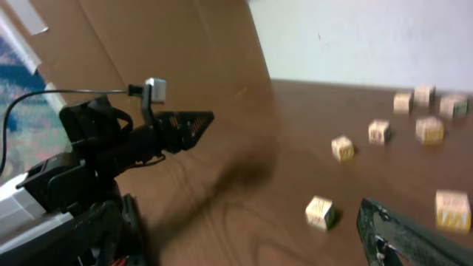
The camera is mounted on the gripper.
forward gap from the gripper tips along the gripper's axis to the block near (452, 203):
6 in
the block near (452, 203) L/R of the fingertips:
Right
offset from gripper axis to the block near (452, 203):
Right by 11 in / down by 5 in
